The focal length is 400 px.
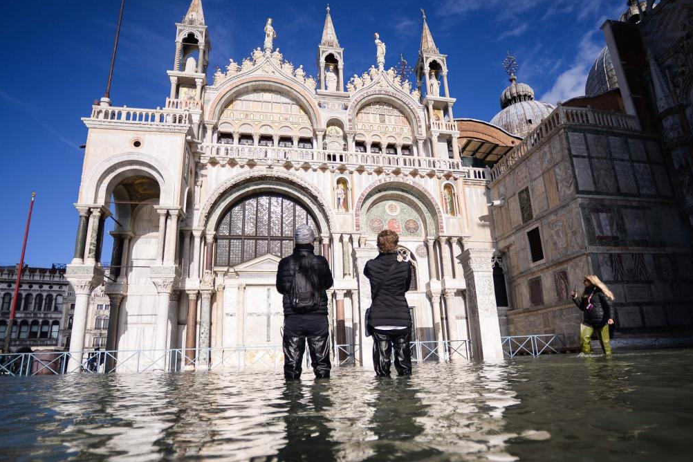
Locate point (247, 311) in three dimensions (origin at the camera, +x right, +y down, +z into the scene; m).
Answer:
(-3.93, 3.18, 15.30)

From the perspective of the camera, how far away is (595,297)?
25.2 ft

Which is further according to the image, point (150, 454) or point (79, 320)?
point (79, 320)

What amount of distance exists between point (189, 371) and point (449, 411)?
11234 millimetres

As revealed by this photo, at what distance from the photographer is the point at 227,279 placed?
15.5m

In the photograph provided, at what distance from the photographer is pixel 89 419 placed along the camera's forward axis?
6.99 feet

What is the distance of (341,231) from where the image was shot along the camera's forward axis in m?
16.2

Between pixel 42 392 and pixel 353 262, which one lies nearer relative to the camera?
pixel 42 392

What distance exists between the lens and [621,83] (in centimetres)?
1768

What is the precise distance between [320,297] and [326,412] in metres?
2.79

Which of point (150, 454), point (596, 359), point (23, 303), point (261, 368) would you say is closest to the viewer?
point (150, 454)

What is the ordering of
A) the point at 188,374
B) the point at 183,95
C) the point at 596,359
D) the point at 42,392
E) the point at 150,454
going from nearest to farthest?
1. the point at 150,454
2. the point at 42,392
3. the point at 596,359
4. the point at 188,374
5. the point at 183,95

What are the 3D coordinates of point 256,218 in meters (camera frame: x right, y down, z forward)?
(-3.77, -0.50, 16.45)

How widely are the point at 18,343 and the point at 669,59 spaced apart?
4990 cm

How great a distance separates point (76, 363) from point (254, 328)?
19.6 feet

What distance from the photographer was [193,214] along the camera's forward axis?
15.1 m

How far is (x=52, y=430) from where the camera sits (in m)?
1.81

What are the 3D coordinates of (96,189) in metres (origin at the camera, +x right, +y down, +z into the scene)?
(-8.43, -1.38, 13.01)

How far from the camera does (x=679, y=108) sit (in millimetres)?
16178

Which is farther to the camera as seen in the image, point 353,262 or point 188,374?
point 353,262

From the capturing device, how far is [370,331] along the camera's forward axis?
4.85 m

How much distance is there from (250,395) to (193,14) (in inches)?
785

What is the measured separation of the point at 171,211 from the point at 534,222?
1398 centimetres
